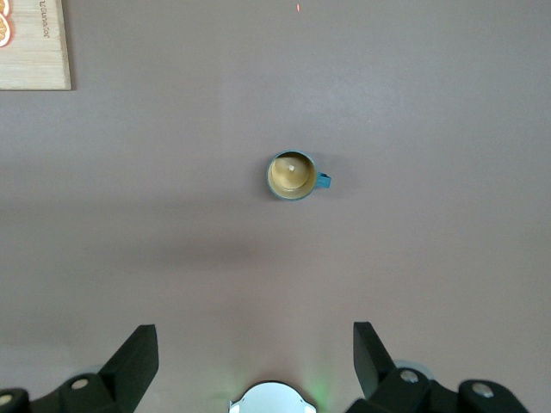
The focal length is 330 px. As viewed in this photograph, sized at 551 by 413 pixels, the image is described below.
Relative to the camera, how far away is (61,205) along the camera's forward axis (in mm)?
655

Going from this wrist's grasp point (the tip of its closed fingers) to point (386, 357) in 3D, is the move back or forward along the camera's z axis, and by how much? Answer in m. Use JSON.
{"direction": "back", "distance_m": 0.046}

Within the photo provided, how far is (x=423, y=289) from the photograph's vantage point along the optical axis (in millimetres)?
665

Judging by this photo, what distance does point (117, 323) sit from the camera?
2.314 ft

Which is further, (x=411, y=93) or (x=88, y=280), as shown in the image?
(x=88, y=280)

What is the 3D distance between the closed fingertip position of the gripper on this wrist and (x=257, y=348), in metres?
0.593

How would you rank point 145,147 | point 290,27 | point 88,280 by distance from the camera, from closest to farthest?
1. point 290,27
2. point 145,147
3. point 88,280

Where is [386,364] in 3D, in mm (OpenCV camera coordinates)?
(38, 54, 115)

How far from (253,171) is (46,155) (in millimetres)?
401

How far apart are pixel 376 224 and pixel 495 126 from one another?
0.904 feet

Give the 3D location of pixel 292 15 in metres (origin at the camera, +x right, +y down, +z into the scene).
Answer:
(0.025, -0.333, 0.570)

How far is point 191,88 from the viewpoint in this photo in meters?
0.601

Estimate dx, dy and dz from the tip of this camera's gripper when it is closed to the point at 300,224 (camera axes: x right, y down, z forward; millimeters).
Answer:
(54, -27, 483)

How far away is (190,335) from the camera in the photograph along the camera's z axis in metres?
0.705

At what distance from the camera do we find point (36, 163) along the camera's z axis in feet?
2.095

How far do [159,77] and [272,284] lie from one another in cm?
44.7

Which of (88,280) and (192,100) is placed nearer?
(192,100)

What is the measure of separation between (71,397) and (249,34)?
60.1cm

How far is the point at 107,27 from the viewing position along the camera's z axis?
0.585m

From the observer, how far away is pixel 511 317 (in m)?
0.670

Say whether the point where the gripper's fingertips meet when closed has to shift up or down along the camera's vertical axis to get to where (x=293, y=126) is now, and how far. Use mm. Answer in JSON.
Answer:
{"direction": "up", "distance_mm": 209}

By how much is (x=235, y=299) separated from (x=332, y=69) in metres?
0.482

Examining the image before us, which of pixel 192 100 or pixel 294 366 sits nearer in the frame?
pixel 192 100

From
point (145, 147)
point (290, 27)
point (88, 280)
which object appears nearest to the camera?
point (290, 27)

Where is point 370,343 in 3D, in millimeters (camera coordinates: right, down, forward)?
(36, 52, 127)

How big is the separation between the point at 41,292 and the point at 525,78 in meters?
1.023

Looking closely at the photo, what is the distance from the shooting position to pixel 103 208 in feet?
2.143
